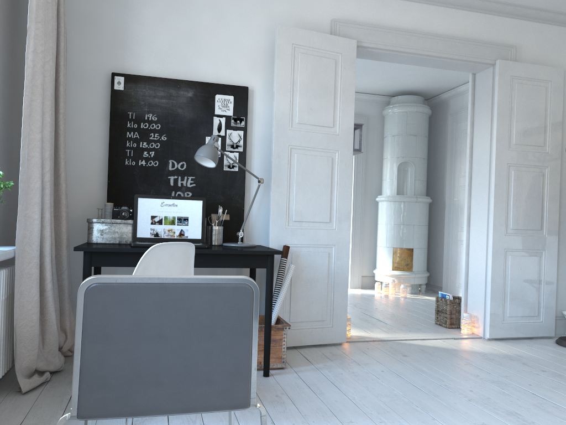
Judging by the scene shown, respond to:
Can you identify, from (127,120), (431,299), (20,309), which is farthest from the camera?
(431,299)

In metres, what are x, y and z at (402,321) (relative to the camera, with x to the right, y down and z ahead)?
(1.16, 0.97, 4.77)

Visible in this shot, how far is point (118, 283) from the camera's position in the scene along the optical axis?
1.13m

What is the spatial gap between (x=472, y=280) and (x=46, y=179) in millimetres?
3489

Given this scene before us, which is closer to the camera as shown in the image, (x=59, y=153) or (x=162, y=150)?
(x=59, y=153)

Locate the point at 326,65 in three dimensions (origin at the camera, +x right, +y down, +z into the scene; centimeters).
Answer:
(33, -117, 367)

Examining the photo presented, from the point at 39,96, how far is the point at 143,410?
197 cm

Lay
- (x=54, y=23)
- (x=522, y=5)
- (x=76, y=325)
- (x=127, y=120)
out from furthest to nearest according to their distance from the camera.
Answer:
(x=522, y=5) > (x=127, y=120) > (x=54, y=23) > (x=76, y=325)

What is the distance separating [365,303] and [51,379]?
3.79 m

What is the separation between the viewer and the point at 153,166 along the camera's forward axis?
341cm

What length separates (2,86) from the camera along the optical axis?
2.76 metres

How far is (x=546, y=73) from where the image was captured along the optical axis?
4210 millimetres

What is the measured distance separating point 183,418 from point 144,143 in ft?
6.23

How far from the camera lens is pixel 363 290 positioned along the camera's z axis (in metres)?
6.89

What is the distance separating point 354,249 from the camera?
7.07 m

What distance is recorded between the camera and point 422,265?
6.73 metres

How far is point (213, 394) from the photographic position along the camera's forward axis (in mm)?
1259

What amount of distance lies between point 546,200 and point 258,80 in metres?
2.66

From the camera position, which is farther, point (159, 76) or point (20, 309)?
point (159, 76)

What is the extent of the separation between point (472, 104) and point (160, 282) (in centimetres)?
404

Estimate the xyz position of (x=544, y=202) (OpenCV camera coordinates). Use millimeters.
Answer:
(2258, -161, 4229)

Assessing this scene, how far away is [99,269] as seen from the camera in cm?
318

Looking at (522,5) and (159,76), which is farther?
(522,5)
